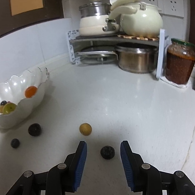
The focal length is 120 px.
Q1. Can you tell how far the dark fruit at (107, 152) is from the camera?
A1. 15.9 centimeters

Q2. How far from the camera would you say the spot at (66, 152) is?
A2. 17.8 centimeters

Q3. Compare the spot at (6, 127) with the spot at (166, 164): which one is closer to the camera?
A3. the spot at (166, 164)

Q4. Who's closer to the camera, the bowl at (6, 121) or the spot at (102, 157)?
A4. the spot at (102, 157)

